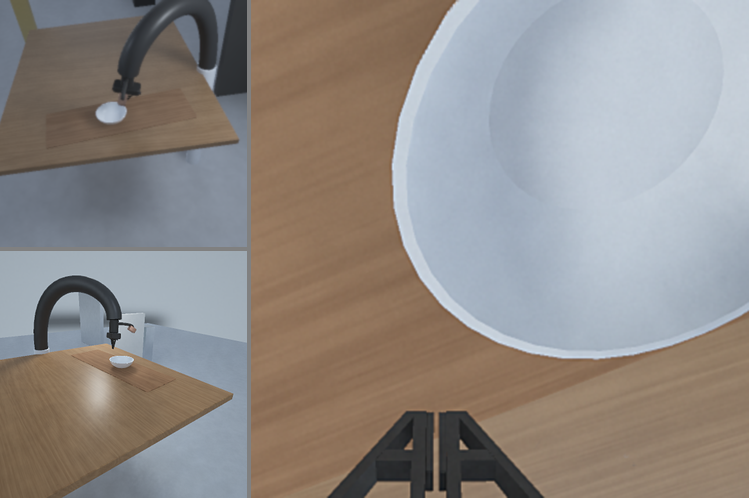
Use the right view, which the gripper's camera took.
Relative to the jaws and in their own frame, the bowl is 5.8 centimeters right, 1.8 centimeters up and 8.5 centimeters forward.
